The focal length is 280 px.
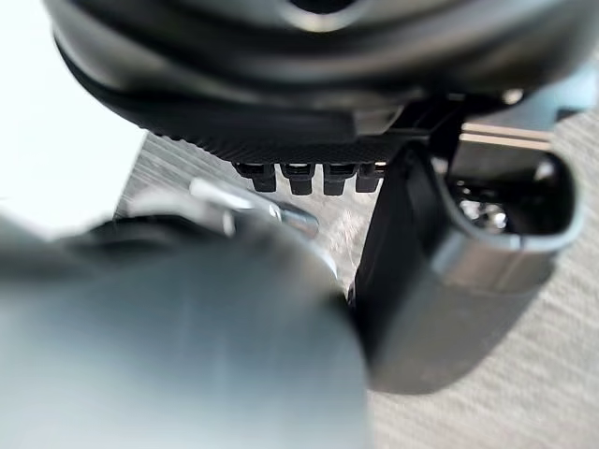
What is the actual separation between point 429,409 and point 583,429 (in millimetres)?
413

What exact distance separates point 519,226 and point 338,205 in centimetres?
55.8

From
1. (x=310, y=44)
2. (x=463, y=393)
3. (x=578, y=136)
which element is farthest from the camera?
(x=463, y=393)

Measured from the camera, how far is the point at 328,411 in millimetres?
65

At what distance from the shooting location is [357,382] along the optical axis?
0.242 ft

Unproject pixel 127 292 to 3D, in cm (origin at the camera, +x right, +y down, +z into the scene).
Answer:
(-4.6, 1.3, 7.0)

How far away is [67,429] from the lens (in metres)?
0.05

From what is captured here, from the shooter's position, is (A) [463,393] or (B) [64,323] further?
(A) [463,393]

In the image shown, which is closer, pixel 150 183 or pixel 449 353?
pixel 449 353

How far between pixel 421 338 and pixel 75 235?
97 mm

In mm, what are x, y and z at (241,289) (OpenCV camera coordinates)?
(-21, 15, 83)

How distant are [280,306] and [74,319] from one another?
48mm

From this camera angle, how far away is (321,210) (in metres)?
0.60

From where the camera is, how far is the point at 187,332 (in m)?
0.07

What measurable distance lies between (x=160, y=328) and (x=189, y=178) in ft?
2.01

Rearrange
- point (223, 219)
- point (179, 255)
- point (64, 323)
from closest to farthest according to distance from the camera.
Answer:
point (64, 323), point (179, 255), point (223, 219)

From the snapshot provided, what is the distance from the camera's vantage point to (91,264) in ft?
0.23

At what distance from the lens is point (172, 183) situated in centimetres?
61.7

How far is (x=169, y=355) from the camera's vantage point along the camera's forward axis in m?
0.06

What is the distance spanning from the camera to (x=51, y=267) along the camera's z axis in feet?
0.20

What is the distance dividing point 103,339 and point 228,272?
0.03m

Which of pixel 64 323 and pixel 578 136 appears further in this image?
pixel 578 136

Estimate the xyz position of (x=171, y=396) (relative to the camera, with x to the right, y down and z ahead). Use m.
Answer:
(-0.028, 0.032, 0.056)
